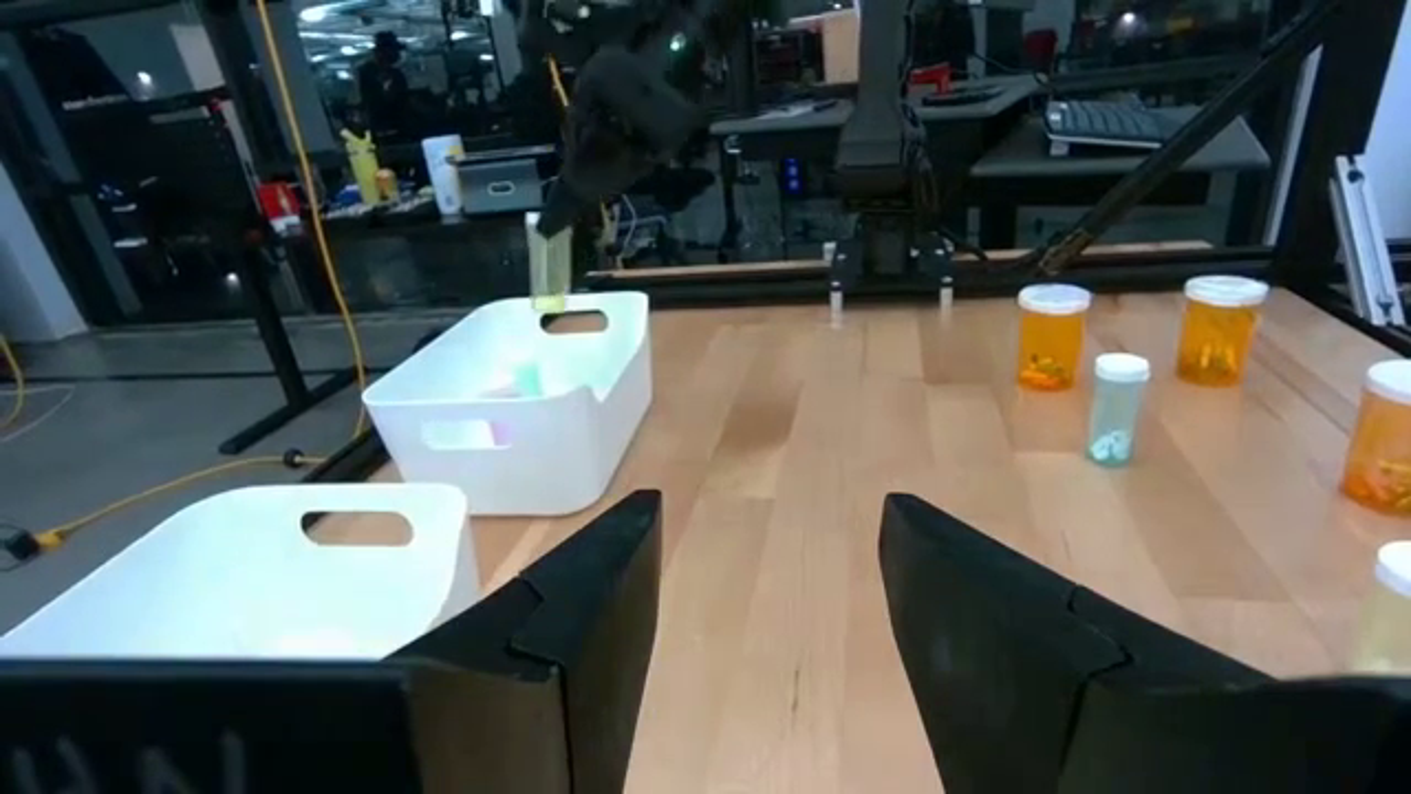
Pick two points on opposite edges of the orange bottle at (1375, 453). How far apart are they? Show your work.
Real size: about 7.3 cm
Edge pixels: (1375, 365), (1375, 508)
Size in pixels = 508 - 365 = 143 px
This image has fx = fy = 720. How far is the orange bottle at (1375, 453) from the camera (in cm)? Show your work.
Depth = focal length * real size / size in pixels = 720 * 7.3 / 143 = 36.8 cm
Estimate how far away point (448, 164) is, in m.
1.97
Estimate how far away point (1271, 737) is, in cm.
4.1
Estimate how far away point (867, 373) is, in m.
0.58
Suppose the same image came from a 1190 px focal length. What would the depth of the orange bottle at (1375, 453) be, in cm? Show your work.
Depth = focal length * real size / size in pixels = 1190 * 7.3 / 143 = 60.7 cm
